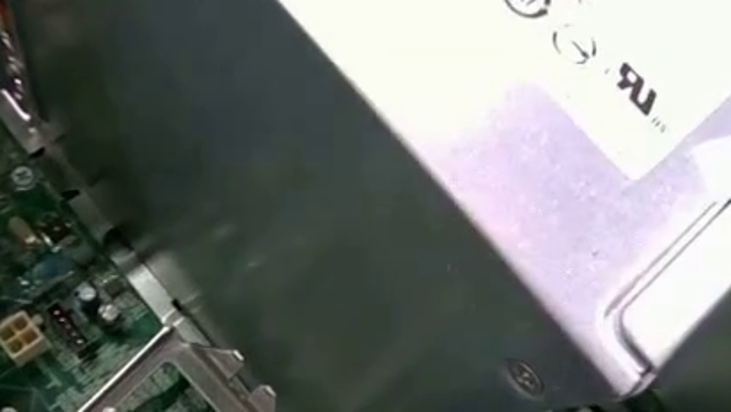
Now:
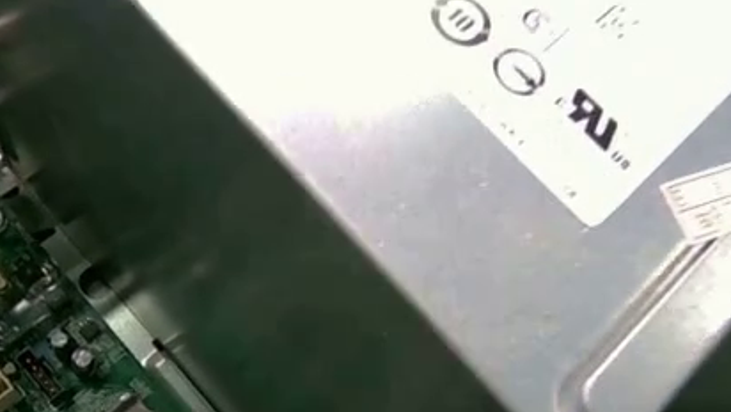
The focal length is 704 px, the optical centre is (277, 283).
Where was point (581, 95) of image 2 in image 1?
[626, 67]
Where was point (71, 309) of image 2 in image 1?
[96, 267]
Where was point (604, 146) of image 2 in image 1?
[645, 112]
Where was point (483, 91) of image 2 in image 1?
[543, 59]
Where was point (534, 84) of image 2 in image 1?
[587, 55]
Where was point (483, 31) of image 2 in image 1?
[544, 6]
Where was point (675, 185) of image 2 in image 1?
[704, 148]
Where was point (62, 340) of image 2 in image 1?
[90, 294]
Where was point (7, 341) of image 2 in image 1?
[35, 295]
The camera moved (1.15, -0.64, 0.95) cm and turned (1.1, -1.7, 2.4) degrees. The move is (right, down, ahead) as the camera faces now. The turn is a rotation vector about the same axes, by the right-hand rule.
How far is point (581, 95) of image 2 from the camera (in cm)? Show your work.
Same point in image 1: (626, 67)
Lens distortion: small
With the camera's turn undone = (626, 67) rotated by (-1.1, 1.7, -2.4) degrees = (641, 64)
Shift in x = 641 - 581 = 60 px
Pixels from centre = 641 - 277 = 364 px
Depth = (focal length * move right - pixels from centre * move ahead) / shift = (704 * 1.15 - 364 * 0.95) / 60 = (809.6 - 345.8) / 60 = 463.8 / 60 = 7.7 cm
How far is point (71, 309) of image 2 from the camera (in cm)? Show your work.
Same point in image 1: (96, 267)
Lens distortion: small
With the camera's turn undone = (96, 267) rotated by (-1.1, 1.7, -2.4) degrees = (118, 288)
Shift in x = 118 - 71 = 47 px
Pixels from centre = 118 - 277 = -159 px
Depth = (focal length * move right - pixels from centre * move ahead) / shift = (704 * 1.15 - (-159) * 0.95) / 47 = (809.6 - (-151.05)) / 47 = 960.65 / 47 = 20.4 cm
